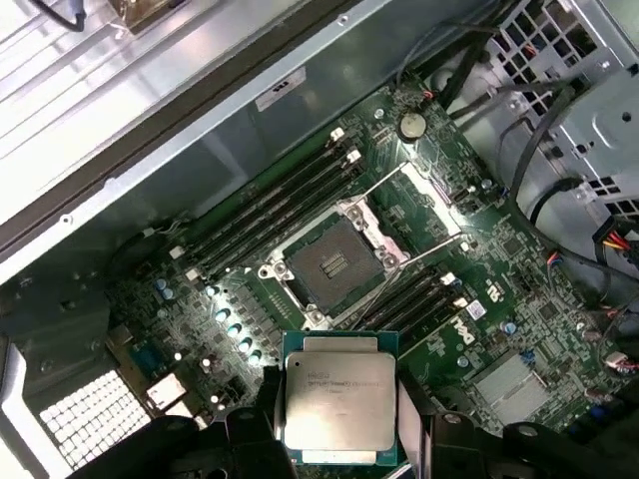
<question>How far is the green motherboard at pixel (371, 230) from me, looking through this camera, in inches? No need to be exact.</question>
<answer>From where the picture was taken, the green motherboard at pixel (371, 230) is about 12in away.</answer>
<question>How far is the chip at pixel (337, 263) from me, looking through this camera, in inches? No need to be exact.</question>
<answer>From where the picture was taken, the chip at pixel (337, 263) is about 12in away.</answer>
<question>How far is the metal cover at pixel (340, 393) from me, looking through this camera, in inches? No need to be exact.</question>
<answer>From where the picture was taken, the metal cover at pixel (340, 393) is about 6in away.</answer>
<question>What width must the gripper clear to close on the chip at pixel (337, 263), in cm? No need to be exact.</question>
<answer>For the chip at pixel (337, 263), the width is 7cm.</answer>
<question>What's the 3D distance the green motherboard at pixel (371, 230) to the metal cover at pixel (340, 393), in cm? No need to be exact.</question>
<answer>The segment joining the green motherboard at pixel (371, 230) and the metal cover at pixel (340, 393) has a length of 17cm.</answer>
